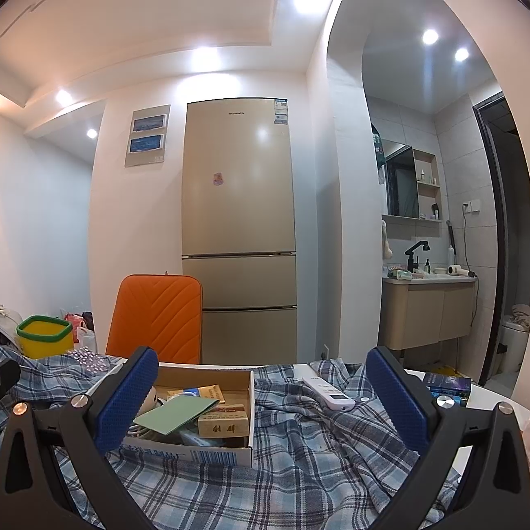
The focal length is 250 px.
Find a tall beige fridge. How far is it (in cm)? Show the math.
Location: (236, 197)
Edges: (182, 232), (294, 230)
Apparent size = √((294 − 182)² + (232 − 230)²) = 112 px
True size ≈ 51.2 cm
Distance = focal length × true size / apparent size = 250 × 51.2 / 112 = 114.3 cm
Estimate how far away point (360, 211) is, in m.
1.207
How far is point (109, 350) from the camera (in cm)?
71.6
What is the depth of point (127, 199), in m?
1.560
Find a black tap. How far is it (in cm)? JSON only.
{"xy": [426, 247], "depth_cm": 145.4}
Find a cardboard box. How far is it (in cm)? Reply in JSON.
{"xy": [236, 383], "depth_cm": 39.1}
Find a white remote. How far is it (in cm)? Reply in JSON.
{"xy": [331, 396], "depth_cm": 32.1}
